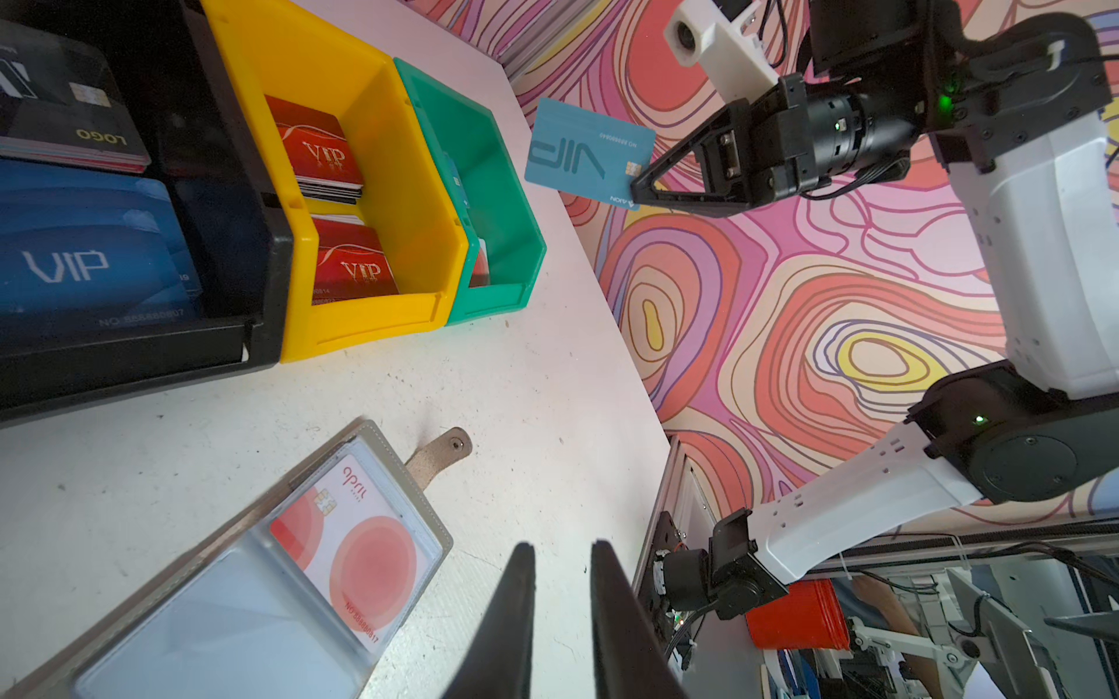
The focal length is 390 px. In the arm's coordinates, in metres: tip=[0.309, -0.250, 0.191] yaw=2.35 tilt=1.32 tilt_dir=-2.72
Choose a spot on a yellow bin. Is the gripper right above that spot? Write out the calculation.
Yellow bin: pixel (289, 56)
Spot straight below the gripper: (245, 622)
Gap right in the image ≈ -0.113 m (measured in the arm's xy plane; from this camera angle, the point appears right of the landing spot)
Gap up in the image ≈ 0.262 m
Image right, in the arm's axes = (cos(yaw), sin(yaw)) = (cos(2.35), sin(2.35)) = (-0.703, 0.711)
Image up, in the arm's axes = (-sin(yaw), cos(yaw)) = (-0.711, -0.703)
Move = gap right * image right + gap up * image up = -0.113 * (-0.703, 0.711) + 0.262 * (-0.711, -0.703) = (-0.107, -0.265) m
New position = tip + move = (0.309, -0.250) + (-0.107, -0.265) = (0.202, -0.515) m
Length of the move = sqrt((-0.107)^2 + (-0.265)^2) = 0.286 m
Lined up (within 0.02 m)? 0.286 >= 0.02, so no
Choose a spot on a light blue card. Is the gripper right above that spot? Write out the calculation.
Light blue card: pixel (588, 151)
Spot straight below the gripper: (245, 622)
Gap right in the image ≈ 0.040 m
Gap up in the image ≈ 0.254 m
Image right, in the arm's axes = (cos(yaw), sin(yaw)) = (cos(2.35), sin(2.35)) = (-0.703, 0.711)
Image up, in the arm's axes = (-sin(yaw), cos(yaw)) = (-0.711, -0.703)
Move = gap right * image right + gap up * image up = 0.040 * (-0.703, 0.711) + 0.254 * (-0.711, -0.703) = (-0.209, -0.150) m
New position = tip + move = (0.309, -0.250) + (-0.209, -0.150) = (0.100, -0.400) m
Length of the move = sqrt((-0.209)^2 + (-0.150)^2) = 0.257 m
Lined up (within 0.02 m)? 0.257 >= 0.02, so no
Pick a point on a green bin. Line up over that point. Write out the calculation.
Green bin: pixel (456, 122)
Spot straight below the gripper: (245, 622)
Gap right in the image ≈ -0.006 m (measured in the arm's xy plane; from this camera angle, the point appears right of the landing spot)
Gap up in the image ≈ 0.361 m
Image right, in the arm's axes = (cos(yaw), sin(yaw)) = (cos(2.35), sin(2.35)) = (-0.703, 0.711)
Image up, in the arm's axes = (-sin(yaw), cos(yaw)) = (-0.711, -0.703)
Move = gap right * image right + gap up * image up = -0.006 * (-0.703, 0.711) + 0.361 * (-0.711, -0.703) = (-0.252, -0.258) m
New position = tip + move = (0.309, -0.250) + (-0.252, -0.258) = (0.057, -0.508) m
Length of the move = sqrt((-0.252)^2 + (-0.258)^2) = 0.361 m
Lined up already (within 0.02 m)? 0.361 >= 0.02, so no
